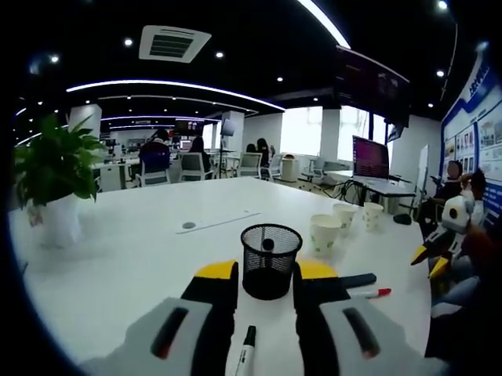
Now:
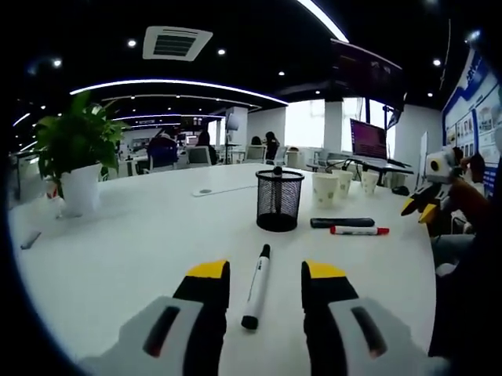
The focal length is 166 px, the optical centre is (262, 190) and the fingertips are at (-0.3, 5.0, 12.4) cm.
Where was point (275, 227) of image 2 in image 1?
[264, 294]
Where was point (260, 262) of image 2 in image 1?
[244, 353]
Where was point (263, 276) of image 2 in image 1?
[246, 373]
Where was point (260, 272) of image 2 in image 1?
[243, 367]
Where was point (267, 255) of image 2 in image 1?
[252, 342]
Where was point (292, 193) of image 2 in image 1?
[284, 266]
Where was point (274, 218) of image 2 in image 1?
[264, 278]
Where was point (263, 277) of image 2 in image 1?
[246, 374]
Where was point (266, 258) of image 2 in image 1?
[250, 347]
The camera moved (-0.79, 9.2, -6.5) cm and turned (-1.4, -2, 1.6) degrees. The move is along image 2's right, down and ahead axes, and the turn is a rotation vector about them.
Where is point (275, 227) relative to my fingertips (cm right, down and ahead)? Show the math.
Match in image 1: (264, 294)
Lens distortion: too large to triangulate
Estimated depth ≈ 28.9 cm
Right of the camera ≈ 2.4 cm
Down from the camera ≈ 6.6 cm
Offset = (right, down, depth) - fingertips = (2.4, 6.6, 28.9) - (-0.3, 5.0, 12.4) = (2.7, 1.6, 16.5) cm
Is that point where the fingertips would close? no
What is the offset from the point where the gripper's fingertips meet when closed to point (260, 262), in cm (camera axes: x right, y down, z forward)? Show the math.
Match in image 1: (244, 353)
Lens distortion: too large to triangulate
Estimated depth ≈ 19.0 cm
Right of the camera ≈ -0.3 cm
Down from the camera ≈ 8.9 cm
Offset = (right, down, depth) - fingertips = (-0.3, 8.9, 19.0) - (-0.3, 5.0, 12.4) = (0.0, 3.9, 6.6) cm
Is that point where the fingertips would close? no
